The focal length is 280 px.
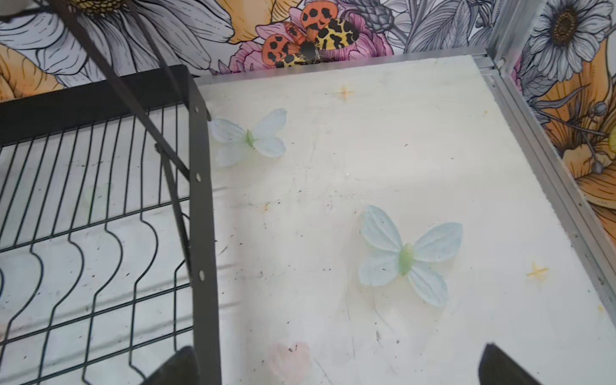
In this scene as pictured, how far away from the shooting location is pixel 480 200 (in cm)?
29.2

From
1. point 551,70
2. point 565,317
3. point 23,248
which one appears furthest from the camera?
point 551,70

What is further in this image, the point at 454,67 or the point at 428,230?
the point at 454,67

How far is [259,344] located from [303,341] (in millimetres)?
39

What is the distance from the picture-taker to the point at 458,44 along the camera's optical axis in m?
0.450

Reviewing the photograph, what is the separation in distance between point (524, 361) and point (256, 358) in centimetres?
22.6

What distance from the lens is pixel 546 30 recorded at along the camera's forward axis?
36.4 cm

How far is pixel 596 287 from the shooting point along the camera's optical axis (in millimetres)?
234

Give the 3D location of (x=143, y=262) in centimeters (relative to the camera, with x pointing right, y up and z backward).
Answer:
(-16.1, -6.5, -30.2)

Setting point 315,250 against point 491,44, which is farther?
point 491,44

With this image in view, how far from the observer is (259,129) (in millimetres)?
385

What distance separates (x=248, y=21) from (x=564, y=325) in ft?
1.632

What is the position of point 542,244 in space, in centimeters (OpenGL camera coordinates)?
(23.6, -4.9, -25.9)

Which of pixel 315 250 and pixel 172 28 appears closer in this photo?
pixel 315 250

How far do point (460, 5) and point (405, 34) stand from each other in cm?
8.4

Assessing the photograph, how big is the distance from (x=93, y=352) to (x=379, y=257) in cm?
26.5

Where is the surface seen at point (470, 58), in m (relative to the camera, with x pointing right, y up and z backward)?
(0.247, 0.188, -0.408)

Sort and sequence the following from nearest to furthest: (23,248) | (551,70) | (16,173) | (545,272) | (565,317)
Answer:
1. (565,317)
2. (545,272)
3. (23,248)
4. (551,70)
5. (16,173)

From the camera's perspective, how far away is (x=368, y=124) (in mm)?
364

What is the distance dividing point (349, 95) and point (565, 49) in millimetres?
285

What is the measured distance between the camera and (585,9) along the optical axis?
0.304 m

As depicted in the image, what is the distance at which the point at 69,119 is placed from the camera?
15.29 inches

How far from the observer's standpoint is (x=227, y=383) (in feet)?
0.794
